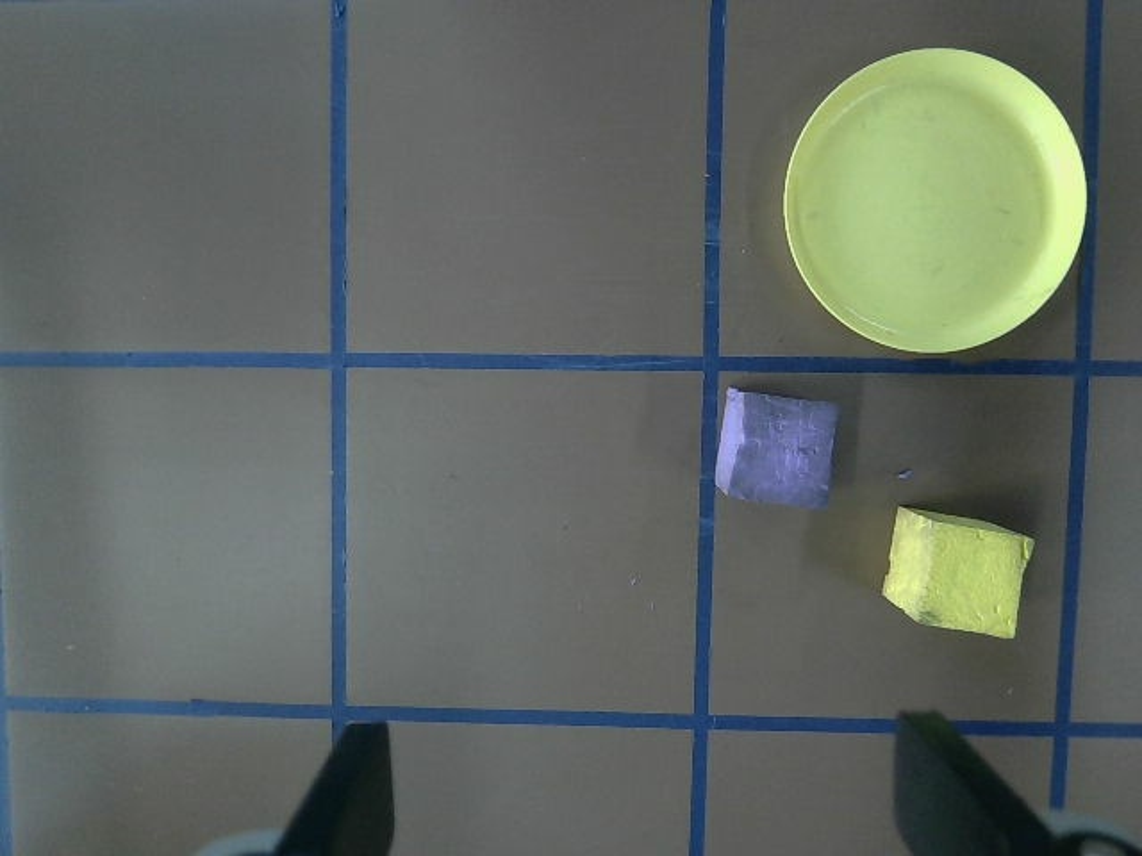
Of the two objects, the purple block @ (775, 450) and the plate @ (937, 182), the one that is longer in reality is the plate.
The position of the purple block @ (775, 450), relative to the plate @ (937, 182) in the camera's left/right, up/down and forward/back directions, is 11.3 centimetres left, 16.9 centimetres down and 4.1 centimetres back.
